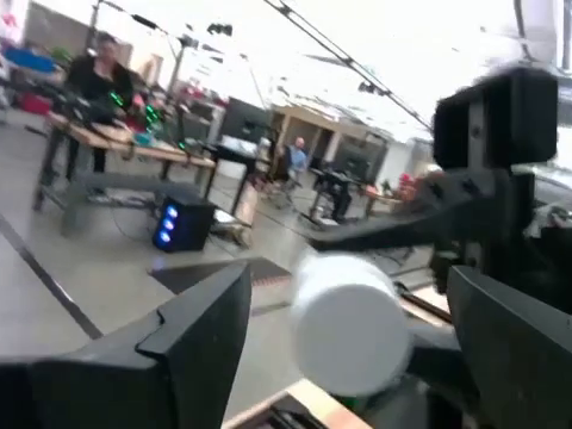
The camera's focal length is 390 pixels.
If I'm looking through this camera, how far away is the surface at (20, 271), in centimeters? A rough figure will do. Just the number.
266
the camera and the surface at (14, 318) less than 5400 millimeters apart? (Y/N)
Y
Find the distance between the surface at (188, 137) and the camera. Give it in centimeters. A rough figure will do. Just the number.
418
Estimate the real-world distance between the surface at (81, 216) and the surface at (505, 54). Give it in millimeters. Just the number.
5367
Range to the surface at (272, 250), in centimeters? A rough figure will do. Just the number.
493
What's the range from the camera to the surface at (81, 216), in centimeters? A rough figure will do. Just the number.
389
